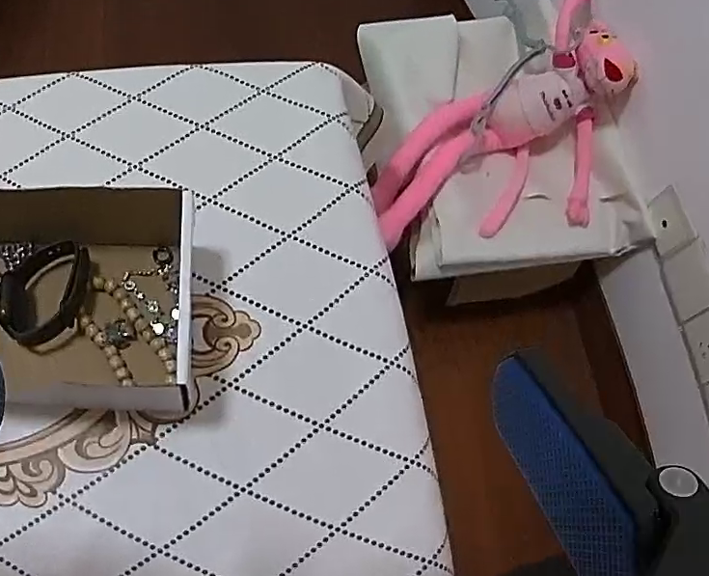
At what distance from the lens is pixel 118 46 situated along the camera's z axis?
3.269 feet

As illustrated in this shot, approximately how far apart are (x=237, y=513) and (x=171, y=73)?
0.341 meters

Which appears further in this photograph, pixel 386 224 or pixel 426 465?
pixel 386 224

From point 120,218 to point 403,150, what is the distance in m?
0.475

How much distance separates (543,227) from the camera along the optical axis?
0.770 m

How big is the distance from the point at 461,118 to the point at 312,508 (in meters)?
0.601

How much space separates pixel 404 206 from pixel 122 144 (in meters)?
0.397

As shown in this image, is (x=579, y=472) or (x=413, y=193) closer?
(x=579, y=472)

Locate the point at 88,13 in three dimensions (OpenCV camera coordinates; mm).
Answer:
(-526, -545, 1012)

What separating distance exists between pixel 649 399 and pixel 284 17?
0.974m

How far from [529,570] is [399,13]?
1.097m

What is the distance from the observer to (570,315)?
37.26 inches

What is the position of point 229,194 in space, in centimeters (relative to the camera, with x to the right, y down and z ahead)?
(-9.0, -6.7, 41.6)

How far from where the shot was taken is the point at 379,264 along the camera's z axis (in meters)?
0.420

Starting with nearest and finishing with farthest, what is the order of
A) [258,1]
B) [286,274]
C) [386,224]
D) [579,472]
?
[579,472]
[286,274]
[386,224]
[258,1]

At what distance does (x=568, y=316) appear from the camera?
0.945 m

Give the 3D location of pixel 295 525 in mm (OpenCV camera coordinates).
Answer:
(-30, 144, 339)

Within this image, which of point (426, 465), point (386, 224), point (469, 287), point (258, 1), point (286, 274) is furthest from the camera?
point (258, 1)

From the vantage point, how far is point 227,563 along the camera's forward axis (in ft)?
1.051

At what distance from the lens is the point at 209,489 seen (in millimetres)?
336

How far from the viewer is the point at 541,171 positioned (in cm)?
81.8

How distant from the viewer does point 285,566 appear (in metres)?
0.327
